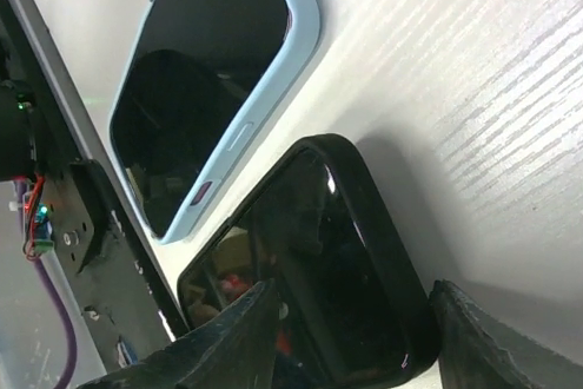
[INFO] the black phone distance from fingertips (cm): 1.2
